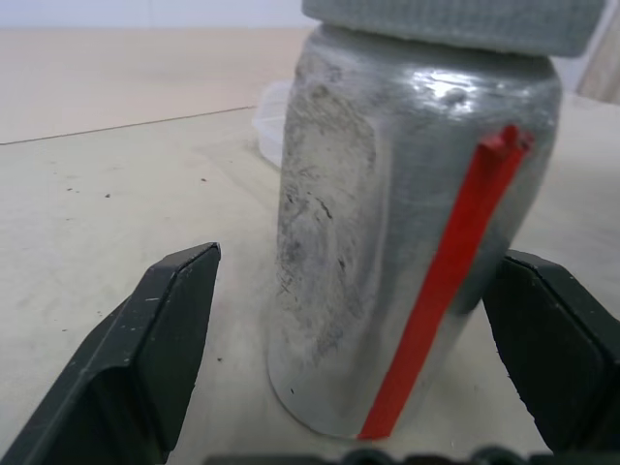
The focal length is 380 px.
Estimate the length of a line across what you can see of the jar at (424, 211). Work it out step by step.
Real size: about 4.6 cm
Edge pixels: (280, 192), (519, 225)
Size in the image = sqrt((519 - 280)^2 + (225 - 192)^2) = 241 px
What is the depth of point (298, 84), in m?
0.070
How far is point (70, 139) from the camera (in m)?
0.237
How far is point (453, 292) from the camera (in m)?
0.071
